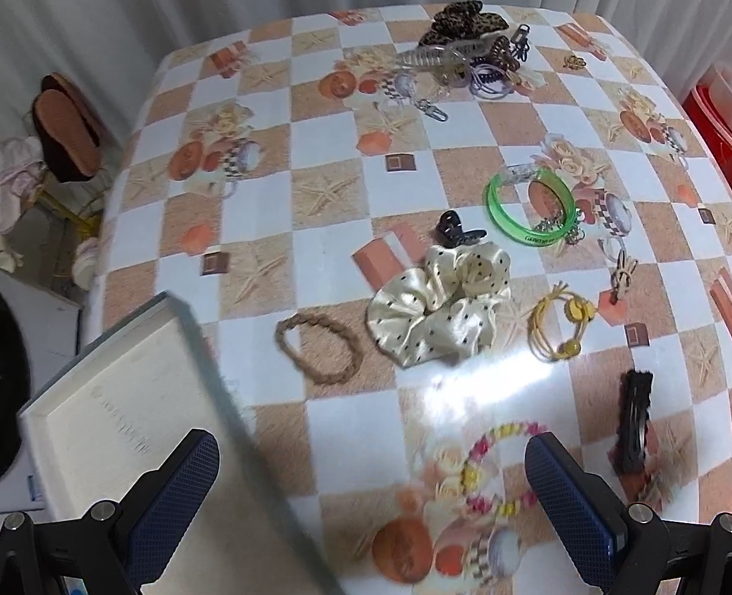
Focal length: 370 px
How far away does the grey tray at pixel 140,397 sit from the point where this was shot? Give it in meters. 0.24
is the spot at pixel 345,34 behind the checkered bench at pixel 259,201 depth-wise Yes
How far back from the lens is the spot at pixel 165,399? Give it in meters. 0.24
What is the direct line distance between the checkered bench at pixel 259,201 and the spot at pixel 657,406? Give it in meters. 0.38
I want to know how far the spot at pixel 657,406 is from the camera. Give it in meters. 0.22
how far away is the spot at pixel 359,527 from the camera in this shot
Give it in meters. 0.21
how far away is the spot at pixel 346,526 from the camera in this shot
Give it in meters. 0.21
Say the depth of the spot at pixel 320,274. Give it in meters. 0.28
